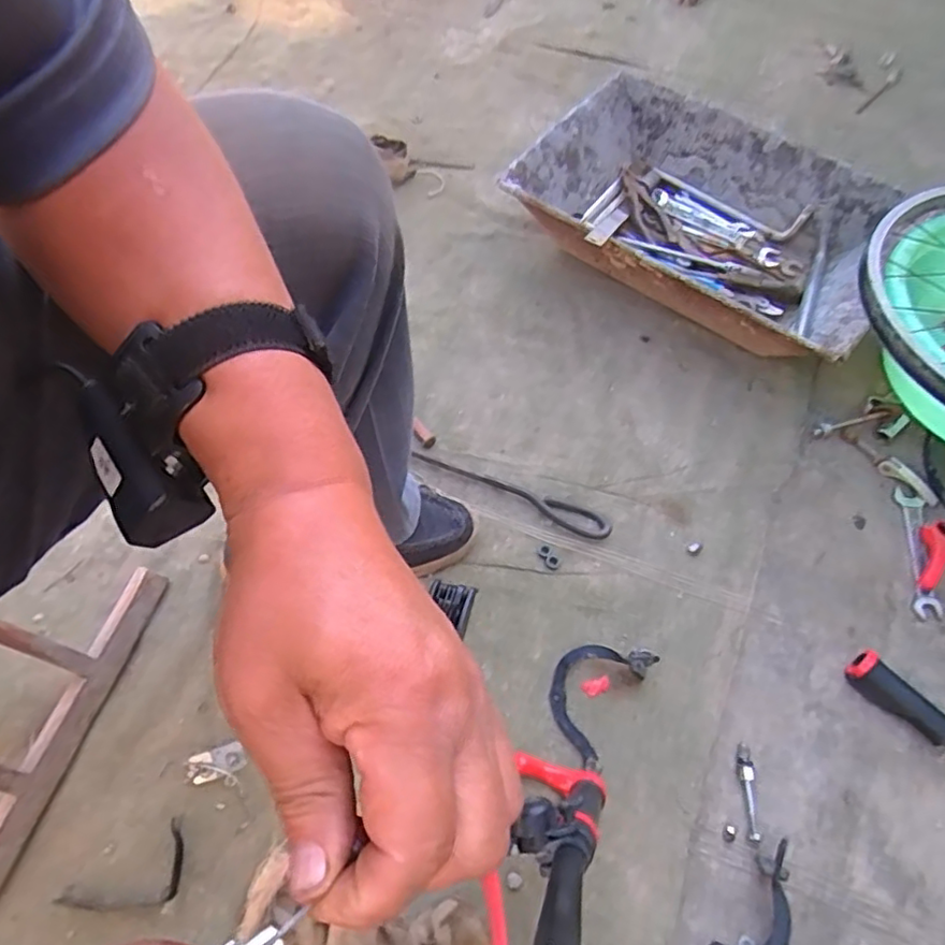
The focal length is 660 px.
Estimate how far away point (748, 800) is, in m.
0.598
